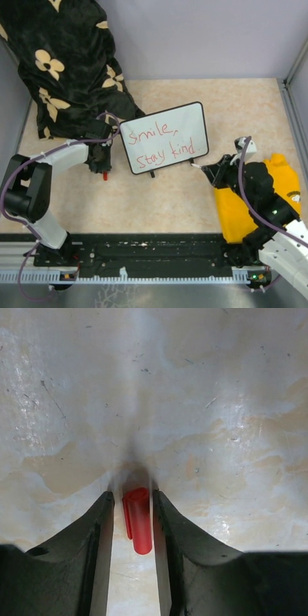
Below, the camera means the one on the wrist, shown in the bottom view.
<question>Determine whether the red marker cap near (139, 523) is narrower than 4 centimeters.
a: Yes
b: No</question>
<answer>a</answer>
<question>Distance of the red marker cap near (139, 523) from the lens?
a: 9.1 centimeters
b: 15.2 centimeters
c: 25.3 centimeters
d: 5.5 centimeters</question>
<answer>b</answer>
